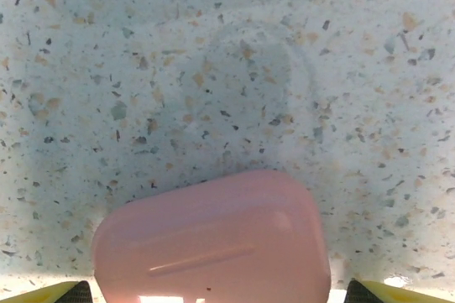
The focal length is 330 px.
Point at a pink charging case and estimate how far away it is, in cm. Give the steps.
Location: (217, 263)
Opposite edges: (100, 288), (323, 240)
Size in the image = √((323 − 100)² + (288 − 240)²) = 228 px
Real size ≈ 5.9 cm
Depth = focal length × real size ÷ size in the image = 330 × 5.9 ÷ 228 = 8.5 cm
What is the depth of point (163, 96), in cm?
8.8
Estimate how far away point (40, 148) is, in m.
0.094
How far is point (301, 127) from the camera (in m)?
0.088
